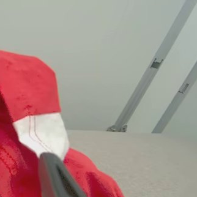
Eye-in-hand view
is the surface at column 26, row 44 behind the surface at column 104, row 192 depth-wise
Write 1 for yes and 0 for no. 1
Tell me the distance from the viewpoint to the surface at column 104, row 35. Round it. Roughly 104 centimeters.
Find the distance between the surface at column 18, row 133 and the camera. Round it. Roughly 15 centimeters.
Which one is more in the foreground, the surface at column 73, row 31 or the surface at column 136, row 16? The surface at column 73, row 31.
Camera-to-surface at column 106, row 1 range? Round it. Roughly 97 centimeters.
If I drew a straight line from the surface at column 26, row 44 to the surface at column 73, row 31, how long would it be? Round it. Roughly 16 centimeters.
